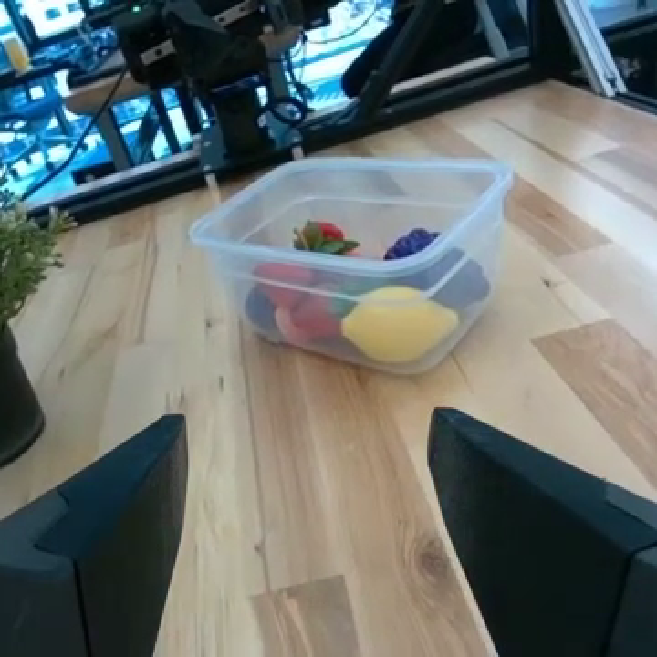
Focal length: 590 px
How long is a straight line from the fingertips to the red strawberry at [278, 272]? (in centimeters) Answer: 23.8 cm.
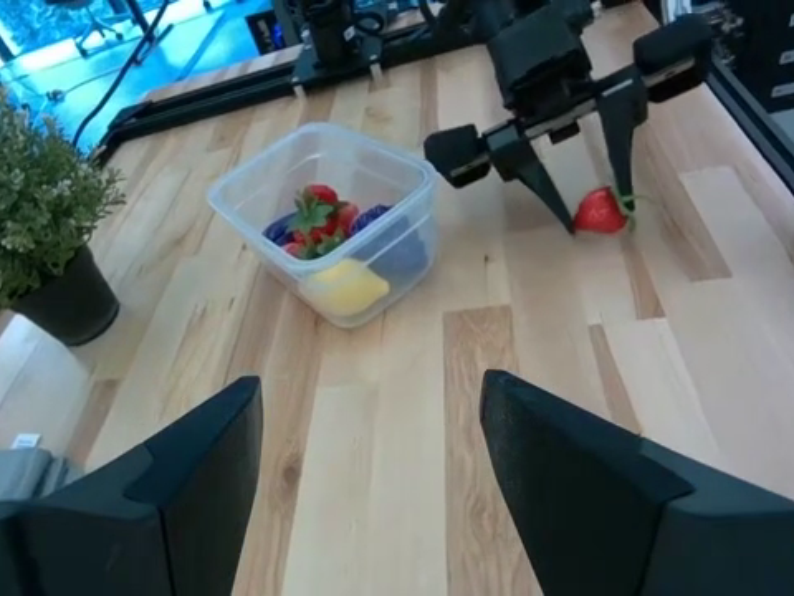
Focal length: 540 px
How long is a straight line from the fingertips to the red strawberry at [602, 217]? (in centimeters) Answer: 31.3 cm.
